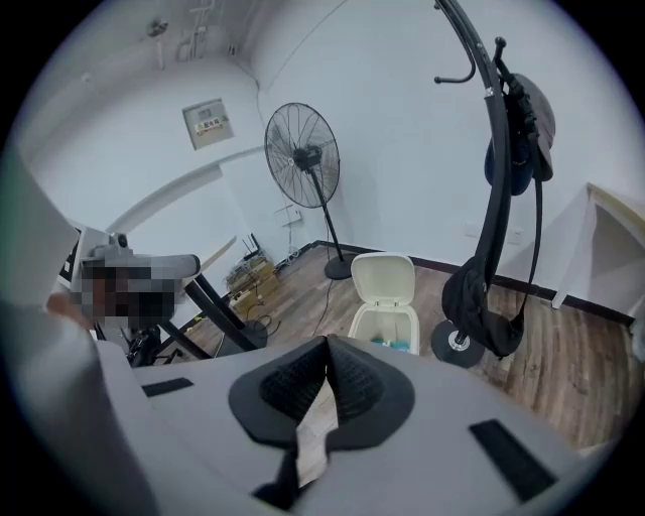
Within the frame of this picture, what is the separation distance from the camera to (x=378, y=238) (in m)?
1.437

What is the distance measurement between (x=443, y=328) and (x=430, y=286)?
37.4cm

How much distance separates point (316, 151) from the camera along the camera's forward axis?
3.389 feet

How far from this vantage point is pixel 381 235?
4.565 ft

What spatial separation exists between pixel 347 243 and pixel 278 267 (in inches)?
39.62

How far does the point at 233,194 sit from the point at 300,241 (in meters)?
1.115

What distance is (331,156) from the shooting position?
103.6 cm

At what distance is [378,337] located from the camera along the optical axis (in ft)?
2.269

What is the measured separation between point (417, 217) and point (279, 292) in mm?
1502

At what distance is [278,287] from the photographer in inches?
67.43

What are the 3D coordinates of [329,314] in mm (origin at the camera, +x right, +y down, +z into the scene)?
(34, 430, 1149)

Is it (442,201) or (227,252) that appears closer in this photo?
(442,201)

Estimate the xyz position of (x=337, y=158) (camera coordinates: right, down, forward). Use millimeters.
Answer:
(93, -761, 1029)

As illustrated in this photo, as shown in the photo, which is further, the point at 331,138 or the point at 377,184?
the point at 377,184

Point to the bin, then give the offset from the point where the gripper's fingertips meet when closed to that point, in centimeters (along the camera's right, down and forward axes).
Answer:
[388, 326], offset (29.1, 24.3, 51.6)

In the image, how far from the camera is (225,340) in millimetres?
1206

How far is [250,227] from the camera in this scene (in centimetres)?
180.0

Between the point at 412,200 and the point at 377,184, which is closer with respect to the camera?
the point at 412,200
